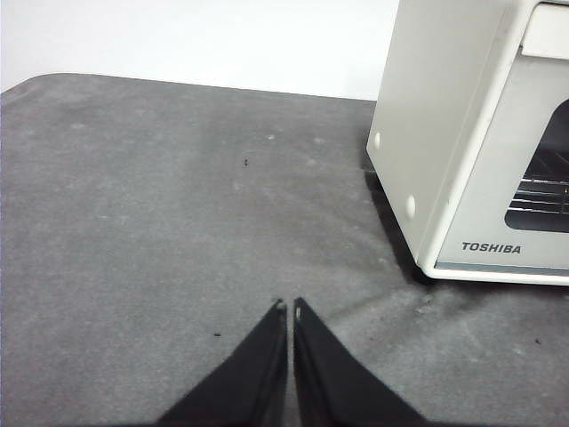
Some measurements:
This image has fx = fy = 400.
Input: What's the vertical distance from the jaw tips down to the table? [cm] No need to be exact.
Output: The tips are 12 centimeters up.
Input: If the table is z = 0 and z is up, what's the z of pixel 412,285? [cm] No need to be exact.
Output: Its height is 0 centimeters.
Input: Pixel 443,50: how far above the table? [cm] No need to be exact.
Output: Its height is 16 centimeters.
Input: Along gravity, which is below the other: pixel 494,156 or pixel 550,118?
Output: It's pixel 494,156.
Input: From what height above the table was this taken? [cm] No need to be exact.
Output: It's 21 centimeters up.
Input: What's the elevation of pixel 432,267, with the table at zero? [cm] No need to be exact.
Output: It's 3 centimeters up.
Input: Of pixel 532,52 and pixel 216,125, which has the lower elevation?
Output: Pixel 216,125 is lower.
